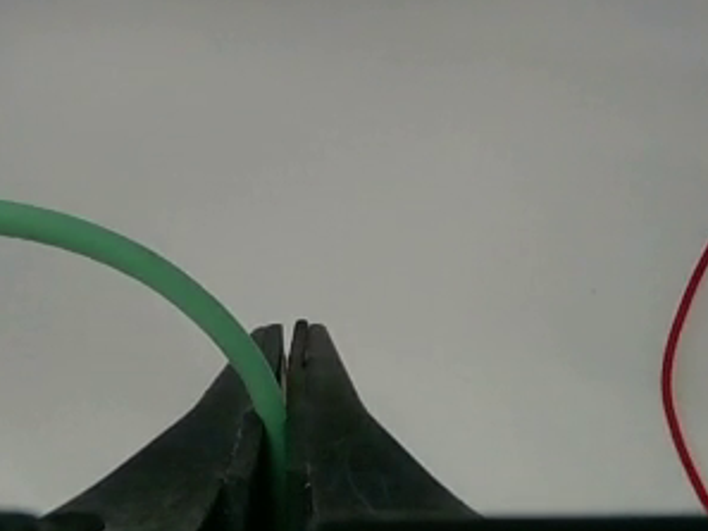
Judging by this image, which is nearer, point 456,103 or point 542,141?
point 542,141

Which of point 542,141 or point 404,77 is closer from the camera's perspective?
point 542,141

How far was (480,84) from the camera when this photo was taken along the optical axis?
398 millimetres

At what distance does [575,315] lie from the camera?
1.112ft

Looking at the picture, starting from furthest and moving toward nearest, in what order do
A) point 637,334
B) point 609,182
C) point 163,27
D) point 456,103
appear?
point 163,27 → point 456,103 → point 609,182 → point 637,334

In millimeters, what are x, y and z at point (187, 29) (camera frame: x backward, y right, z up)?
(-525, -94, 134)

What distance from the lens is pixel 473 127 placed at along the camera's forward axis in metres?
0.393

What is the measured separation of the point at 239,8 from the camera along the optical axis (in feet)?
1.661

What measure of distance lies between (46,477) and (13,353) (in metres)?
0.082

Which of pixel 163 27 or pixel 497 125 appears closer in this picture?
pixel 497 125

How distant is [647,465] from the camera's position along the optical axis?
0.308 meters

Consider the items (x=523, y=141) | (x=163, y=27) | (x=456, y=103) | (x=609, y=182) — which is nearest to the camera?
(x=609, y=182)

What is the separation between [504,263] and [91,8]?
14.18 inches

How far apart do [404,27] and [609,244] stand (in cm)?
15.4

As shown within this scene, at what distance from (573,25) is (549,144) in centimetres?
5.4

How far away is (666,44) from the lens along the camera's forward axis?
35.7cm

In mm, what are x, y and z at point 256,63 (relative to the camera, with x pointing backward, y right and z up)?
(-482, -51, 105)

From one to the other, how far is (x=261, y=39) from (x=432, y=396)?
225mm

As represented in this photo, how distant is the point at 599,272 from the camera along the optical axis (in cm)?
34.0

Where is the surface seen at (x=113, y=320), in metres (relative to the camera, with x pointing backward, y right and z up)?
(-0.472, -0.121, -0.027)

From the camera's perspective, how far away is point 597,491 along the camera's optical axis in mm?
314

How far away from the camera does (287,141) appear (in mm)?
449

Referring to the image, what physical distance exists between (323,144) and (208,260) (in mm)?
78
